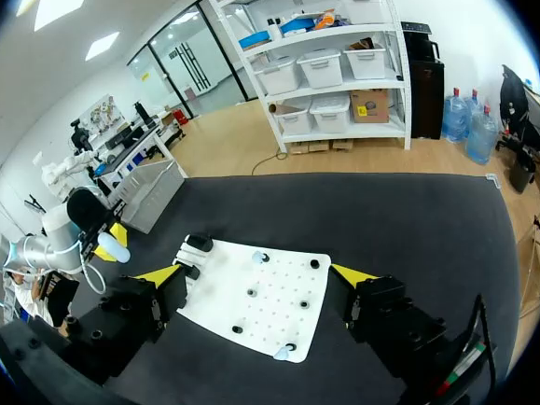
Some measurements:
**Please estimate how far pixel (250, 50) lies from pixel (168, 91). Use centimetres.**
~367.1 cm

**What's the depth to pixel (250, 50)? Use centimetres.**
~113.4 cm

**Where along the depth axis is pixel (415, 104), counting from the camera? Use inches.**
~43.9 in

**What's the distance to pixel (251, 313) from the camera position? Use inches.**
~9.8 in

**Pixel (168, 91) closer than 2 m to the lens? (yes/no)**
no

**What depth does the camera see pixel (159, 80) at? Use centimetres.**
~343.0 cm

